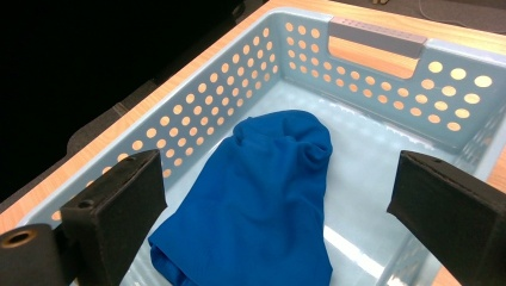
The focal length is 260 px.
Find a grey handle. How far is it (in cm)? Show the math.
Position in the image: (377, 30)
Edge pixels: (330, 25), (421, 48)
Size in pixels = √((421 − 330)² + (48 − 25)²) = 94 px
True size ≈ 7.5 cm
Distance from the camera = focal length × true size ÷ size in pixels = 260 × 7.5 ÷ 94 = 20.7 cm
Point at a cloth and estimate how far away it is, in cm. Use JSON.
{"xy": [263, 201], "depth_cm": 17.8}
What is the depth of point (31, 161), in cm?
107.6
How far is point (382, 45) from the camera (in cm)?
20.6
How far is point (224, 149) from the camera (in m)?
0.214
